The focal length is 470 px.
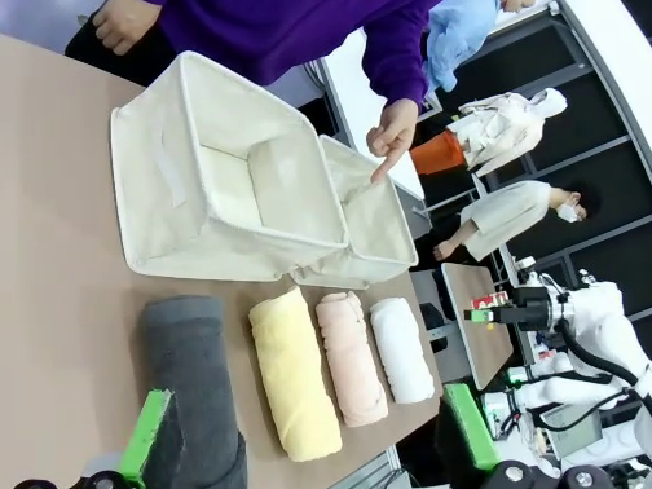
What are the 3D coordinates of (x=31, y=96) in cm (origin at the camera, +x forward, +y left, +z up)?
(42.4, 31.8, 16.7)

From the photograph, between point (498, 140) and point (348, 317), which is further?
point (498, 140)

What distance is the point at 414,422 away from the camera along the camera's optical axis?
94.3 centimetres

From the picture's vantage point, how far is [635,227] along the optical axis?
3498 millimetres

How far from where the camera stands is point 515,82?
13.621 ft

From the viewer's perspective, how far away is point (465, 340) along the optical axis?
2089 millimetres

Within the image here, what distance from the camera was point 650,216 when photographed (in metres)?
3.43

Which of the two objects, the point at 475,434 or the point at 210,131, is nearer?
the point at 475,434

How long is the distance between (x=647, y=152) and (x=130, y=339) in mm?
4295

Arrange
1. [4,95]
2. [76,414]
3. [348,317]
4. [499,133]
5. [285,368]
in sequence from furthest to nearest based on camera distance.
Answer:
[499,133], [348,317], [285,368], [4,95], [76,414]

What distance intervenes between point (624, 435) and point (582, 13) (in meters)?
3.85

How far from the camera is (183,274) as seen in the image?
53.1cm

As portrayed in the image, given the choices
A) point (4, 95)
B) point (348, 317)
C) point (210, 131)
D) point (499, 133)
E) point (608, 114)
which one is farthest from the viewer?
point (608, 114)

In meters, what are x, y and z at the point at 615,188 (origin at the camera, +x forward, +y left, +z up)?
(3.621, -2.579, 0.529)

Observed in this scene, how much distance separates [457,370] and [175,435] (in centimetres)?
228.1

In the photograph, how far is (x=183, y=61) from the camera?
47.2 cm

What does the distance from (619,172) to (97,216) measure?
14.121 feet

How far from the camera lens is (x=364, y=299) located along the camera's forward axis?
0.94 metres

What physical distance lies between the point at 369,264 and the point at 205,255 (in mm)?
332

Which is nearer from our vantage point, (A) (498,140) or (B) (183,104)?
(B) (183,104)

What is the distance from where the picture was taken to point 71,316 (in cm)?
39.0

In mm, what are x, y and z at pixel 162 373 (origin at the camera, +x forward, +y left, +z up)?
(409, 153, -120)

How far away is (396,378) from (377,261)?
0.27 meters
